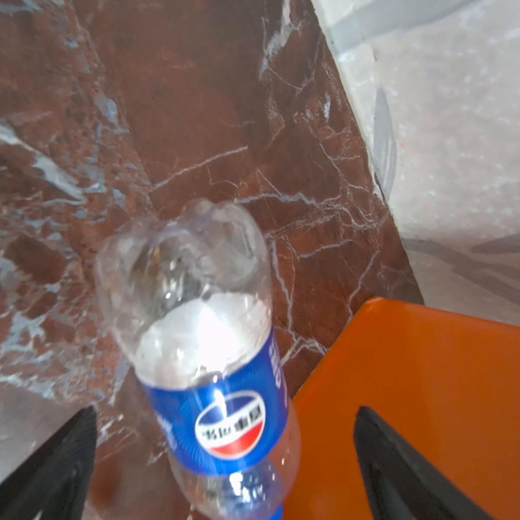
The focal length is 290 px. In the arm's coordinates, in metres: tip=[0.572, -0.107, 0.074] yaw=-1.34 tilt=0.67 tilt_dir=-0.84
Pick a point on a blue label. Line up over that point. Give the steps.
Blue label: at (217, 425)
Spot straight below the gripper: (207, 413)
Gap right in the picture ≈ 0.005 m
Gap up in the picture ≈ -0.006 m
Picture right, in the arm's axes = (cos(yaw), sin(yaw)) = (cos(-1.34), sin(-1.34)) = (0.229, -0.973)
Picture up, in the arm's axes = (-sin(yaw), cos(yaw)) = (0.973, 0.229)
Move = gap right * picture right + gap up * picture up = 0.005 * (0.229, -0.973) + (-0.006) * (0.973, 0.229) = (-0.005, -0.006) m
Target = tip + move = (0.572, -0.107) + (-0.005, -0.006) = (0.567, -0.113) m
Length of the move = sqrt((-0.005)^2 + (-0.006)^2) = 0.008 m
Already lined up (within 0.02 m)? 0.008 < 0.02, so yes
